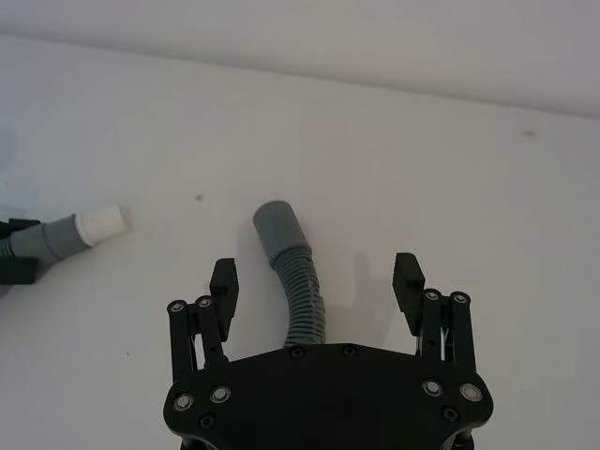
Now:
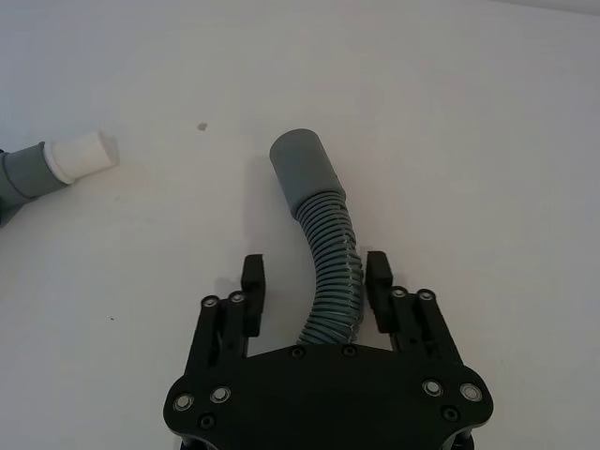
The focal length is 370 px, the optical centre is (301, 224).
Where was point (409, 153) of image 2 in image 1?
[364, 217]
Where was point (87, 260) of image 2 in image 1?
[105, 308]
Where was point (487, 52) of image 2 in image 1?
[425, 136]
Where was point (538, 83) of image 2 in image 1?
[464, 161]
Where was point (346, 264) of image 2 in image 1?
[310, 302]
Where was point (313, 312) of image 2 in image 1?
[288, 342]
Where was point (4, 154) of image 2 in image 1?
[42, 224]
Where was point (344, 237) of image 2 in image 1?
[309, 282]
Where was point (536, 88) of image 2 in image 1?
[462, 165]
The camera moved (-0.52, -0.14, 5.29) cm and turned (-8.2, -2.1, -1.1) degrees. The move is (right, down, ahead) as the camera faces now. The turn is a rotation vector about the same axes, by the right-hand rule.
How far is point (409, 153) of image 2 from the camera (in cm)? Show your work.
In image 1: (364, 217)
Lens distortion: small
With the camera's turn undone = (364, 217) rotated by (8.2, 2.1, 1.1) degrees = (380, 165)
Disparity in x = 380 - 409 = -29 px
Pixels from centre = 380 - 301 = 79 px
Depth = (focal length * move right - pixels from centre * move ahead) / disparity = (370 * (-0.52) - 79 * 5.29) / (-29) = (-192.4 - 417.91) / (-29) = -610.31 / (-29) = 21.0 cm
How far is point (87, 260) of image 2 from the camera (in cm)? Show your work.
In image 1: (105, 308)
Lens distortion: small
With the camera's turn undone = (105, 308) rotated by (8.2, 2.1, 1.1) degrees = (125, 249)
Disparity in x = 125 - 87 = 38 px
Pixels from centre = 125 - 301 = -176 px
Depth = (focal length * move right - pixels from centre * move ahead) / disparity = (370 * (-0.52) - (-176) * 5.29) / 38 = (-192.4 - (-931.04)) / 38 = 738.64 / 38 = 19.4 cm
